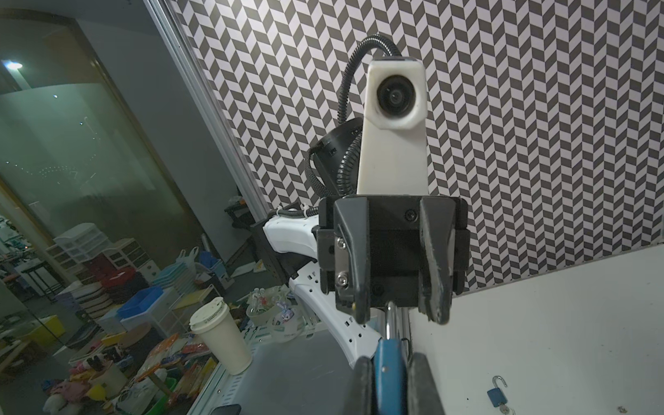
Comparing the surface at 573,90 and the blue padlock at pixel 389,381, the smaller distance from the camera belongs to the blue padlock at pixel 389,381.
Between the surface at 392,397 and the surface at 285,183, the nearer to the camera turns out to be the surface at 392,397.
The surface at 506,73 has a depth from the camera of five hundred thirty-two millimetres.
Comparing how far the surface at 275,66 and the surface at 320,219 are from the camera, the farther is the surface at 275,66.
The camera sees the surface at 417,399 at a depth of sixty-four millimetres.
